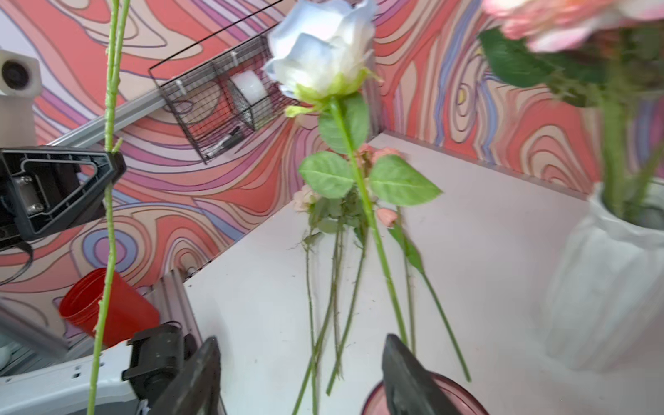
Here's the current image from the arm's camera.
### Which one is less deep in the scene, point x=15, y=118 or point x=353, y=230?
point x=15, y=118

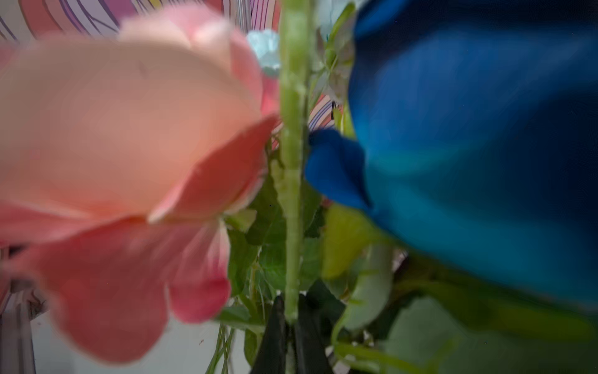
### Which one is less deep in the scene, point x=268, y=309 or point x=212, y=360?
point x=268, y=309

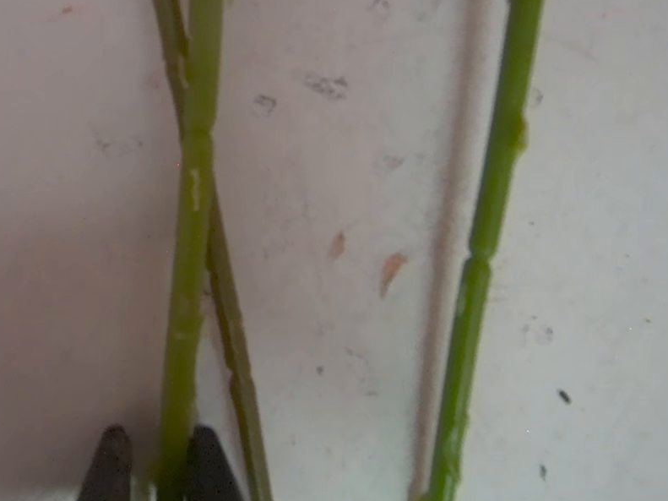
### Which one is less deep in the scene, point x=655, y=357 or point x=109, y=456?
point x=109, y=456

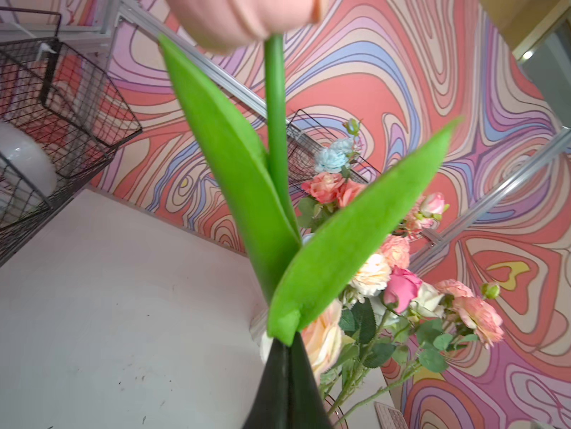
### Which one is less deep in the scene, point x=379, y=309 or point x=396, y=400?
point x=379, y=309

